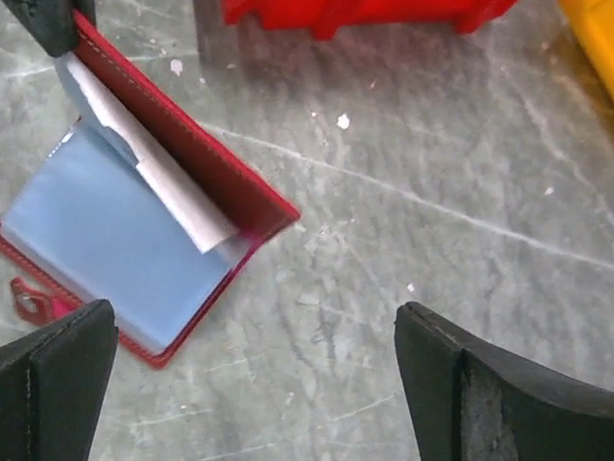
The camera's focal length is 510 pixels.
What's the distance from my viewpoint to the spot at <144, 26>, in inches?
approximately 10.5 in
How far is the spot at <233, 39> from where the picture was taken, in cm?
approximately 27.9 cm
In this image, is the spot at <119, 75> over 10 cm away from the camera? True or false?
true
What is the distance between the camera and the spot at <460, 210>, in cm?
approximately 29.5 cm
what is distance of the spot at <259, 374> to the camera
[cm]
approximately 25.1 cm
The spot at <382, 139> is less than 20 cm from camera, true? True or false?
false
